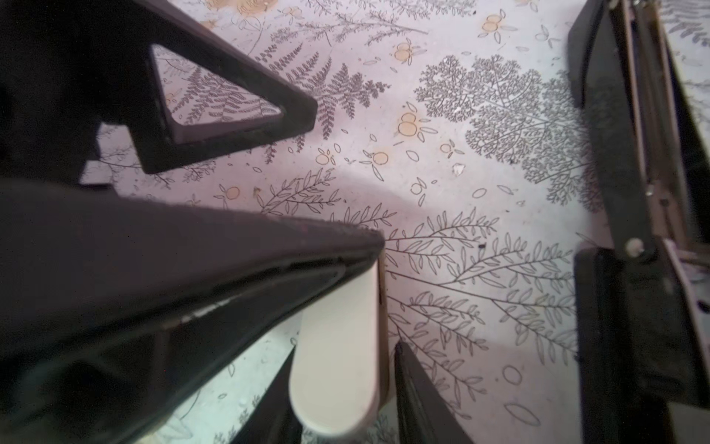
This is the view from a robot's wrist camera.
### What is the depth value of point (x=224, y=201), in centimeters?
14.5 cm

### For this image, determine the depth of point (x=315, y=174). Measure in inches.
5.6 in

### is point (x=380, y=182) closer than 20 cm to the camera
Yes

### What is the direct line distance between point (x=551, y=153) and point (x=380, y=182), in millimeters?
87 mm

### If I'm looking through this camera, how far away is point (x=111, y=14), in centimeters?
7.2 cm

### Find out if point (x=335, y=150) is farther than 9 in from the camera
No

